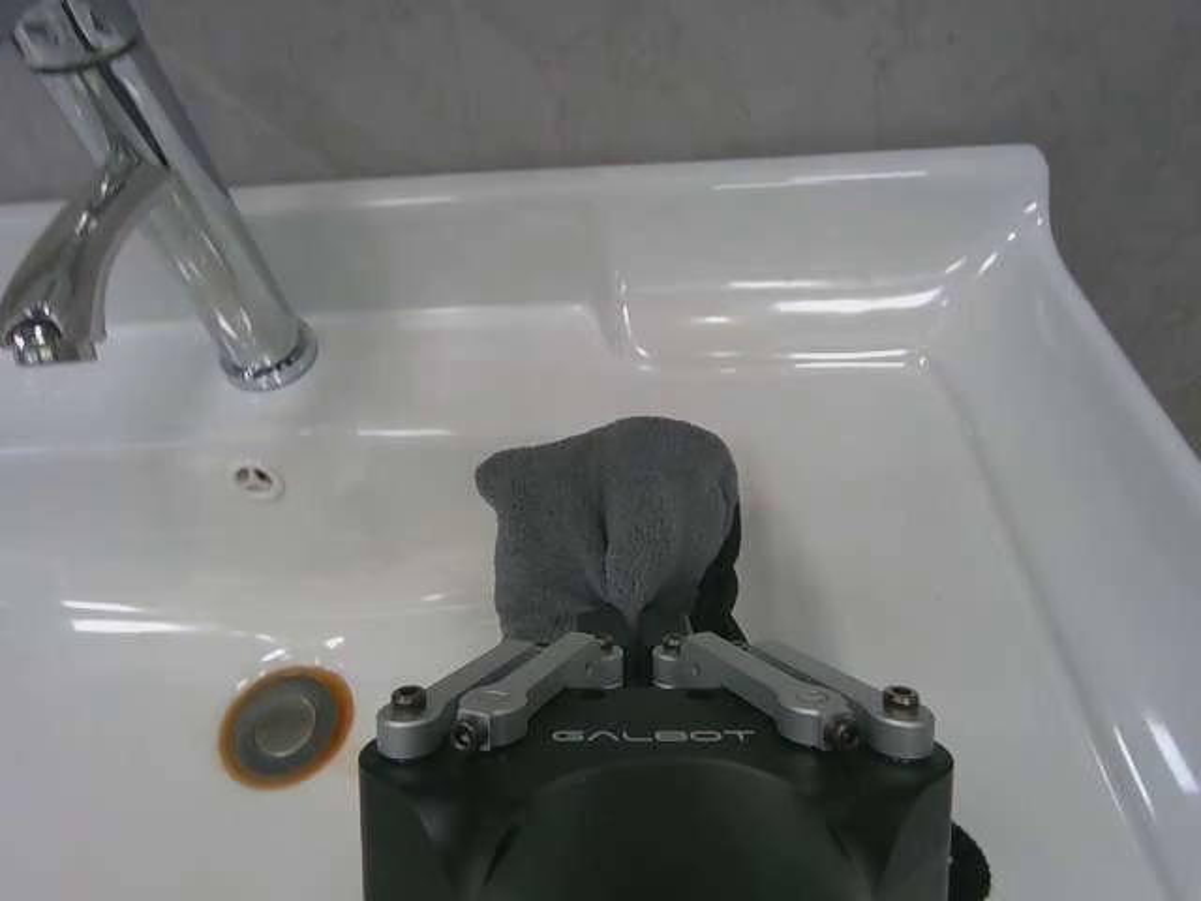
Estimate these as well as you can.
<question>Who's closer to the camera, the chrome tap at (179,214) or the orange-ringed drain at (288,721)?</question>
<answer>the chrome tap</answer>
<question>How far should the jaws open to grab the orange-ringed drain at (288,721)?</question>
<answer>71 millimeters</answer>
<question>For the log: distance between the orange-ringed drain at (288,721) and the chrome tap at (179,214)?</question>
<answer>265 millimeters</answer>
